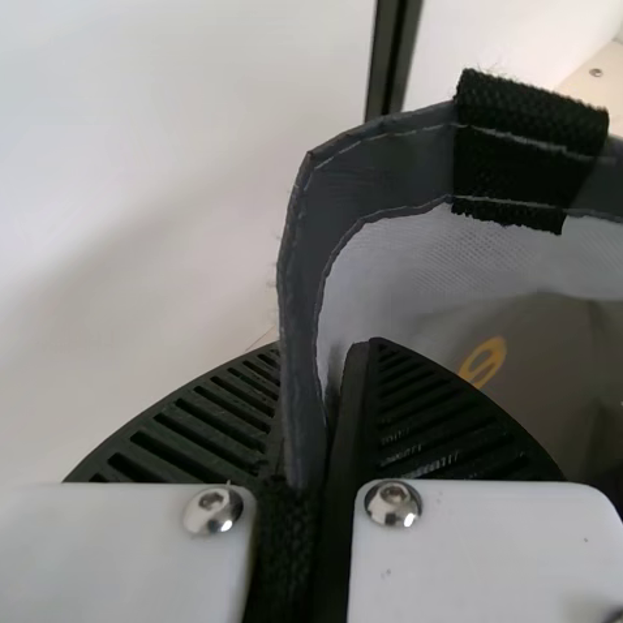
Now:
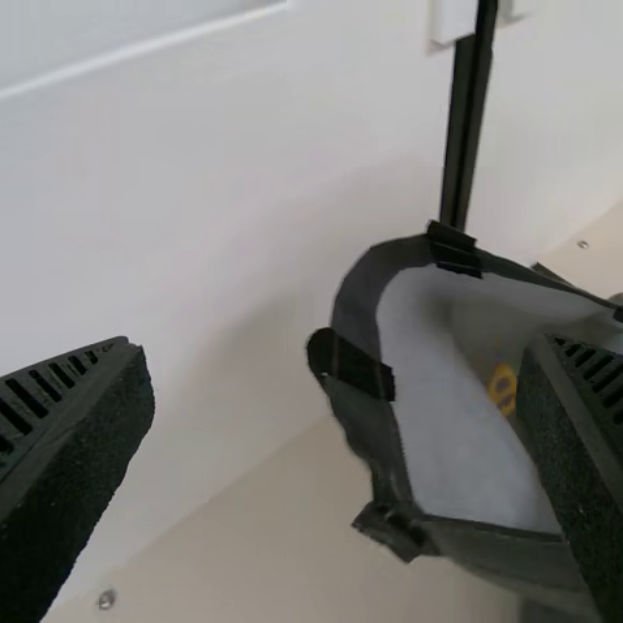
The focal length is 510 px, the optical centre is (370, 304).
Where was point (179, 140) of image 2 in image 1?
out of view
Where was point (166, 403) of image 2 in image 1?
out of view
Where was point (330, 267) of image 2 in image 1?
[198, 176]
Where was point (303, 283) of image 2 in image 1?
[150, 207]
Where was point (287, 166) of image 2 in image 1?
out of view
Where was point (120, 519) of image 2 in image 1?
out of view
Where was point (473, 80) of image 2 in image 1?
out of view
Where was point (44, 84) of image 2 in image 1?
out of view
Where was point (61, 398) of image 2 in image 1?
on the gripper
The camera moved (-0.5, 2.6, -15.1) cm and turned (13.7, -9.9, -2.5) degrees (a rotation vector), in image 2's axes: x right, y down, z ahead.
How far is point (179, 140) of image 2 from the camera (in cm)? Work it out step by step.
Match in image 1: out of view, so can't triangulate
Estimated depth ≈ 26.3 cm
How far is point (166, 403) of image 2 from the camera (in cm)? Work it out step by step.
Match in image 1: out of view, so can't triangulate
Estimated depth ≈ 37.3 cm
